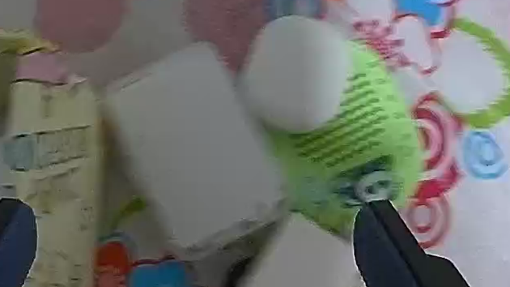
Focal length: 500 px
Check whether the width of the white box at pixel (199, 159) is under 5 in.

yep

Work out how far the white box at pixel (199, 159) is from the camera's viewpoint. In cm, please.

20.9 cm

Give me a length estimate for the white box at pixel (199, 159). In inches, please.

3.3 in

